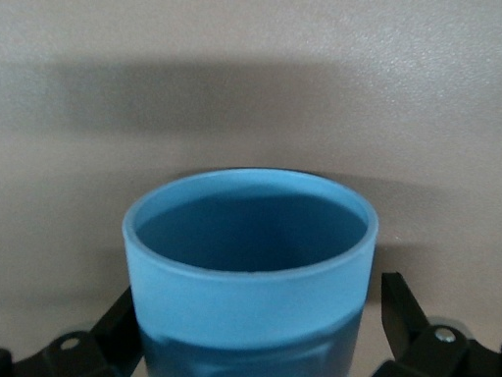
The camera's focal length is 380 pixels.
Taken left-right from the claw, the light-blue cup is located 0.008 m to the left.
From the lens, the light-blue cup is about 0.161 m away.
